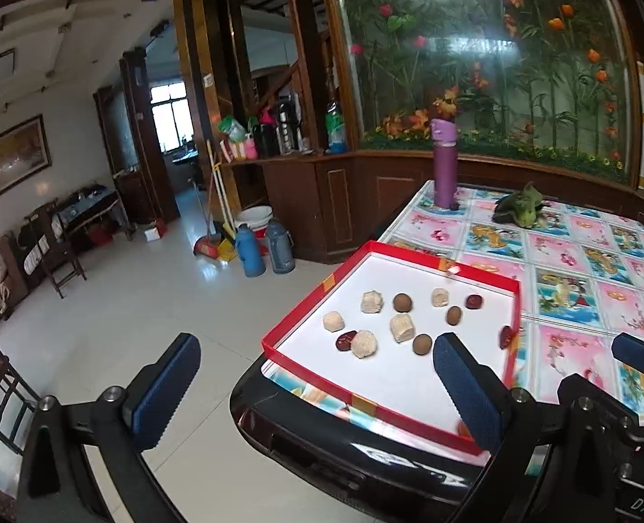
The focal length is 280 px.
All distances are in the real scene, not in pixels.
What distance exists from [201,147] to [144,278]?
4.011 feet

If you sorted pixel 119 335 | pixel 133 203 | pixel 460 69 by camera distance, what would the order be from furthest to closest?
pixel 133 203, pixel 119 335, pixel 460 69

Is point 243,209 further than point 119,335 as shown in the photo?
Yes

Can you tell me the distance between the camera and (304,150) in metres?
1.71

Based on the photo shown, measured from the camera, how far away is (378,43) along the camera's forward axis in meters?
1.16

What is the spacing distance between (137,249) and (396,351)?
10.532 ft

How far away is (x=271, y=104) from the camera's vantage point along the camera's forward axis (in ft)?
5.99

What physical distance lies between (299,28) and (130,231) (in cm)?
310.0

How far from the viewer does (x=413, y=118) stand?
1287 mm

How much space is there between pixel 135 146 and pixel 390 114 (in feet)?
10.24

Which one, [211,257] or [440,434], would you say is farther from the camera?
[211,257]

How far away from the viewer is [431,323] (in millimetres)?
321

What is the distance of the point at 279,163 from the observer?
163.2 centimetres

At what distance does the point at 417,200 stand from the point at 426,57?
41.08 inches

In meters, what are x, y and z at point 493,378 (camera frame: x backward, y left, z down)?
(-0.072, -0.056, 0.038)

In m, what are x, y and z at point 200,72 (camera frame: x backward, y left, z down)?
(-1.656, 0.949, -1.495)

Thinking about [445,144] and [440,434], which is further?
[445,144]

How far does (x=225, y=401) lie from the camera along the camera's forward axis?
1.05 meters

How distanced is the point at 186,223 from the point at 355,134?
95.52 inches

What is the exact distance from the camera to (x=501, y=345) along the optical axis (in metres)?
0.27

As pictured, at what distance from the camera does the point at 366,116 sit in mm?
1459

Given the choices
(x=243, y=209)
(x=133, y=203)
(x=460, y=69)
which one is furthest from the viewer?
(x=133, y=203)

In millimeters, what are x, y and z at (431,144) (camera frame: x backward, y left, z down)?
(-1321, -596, -632)
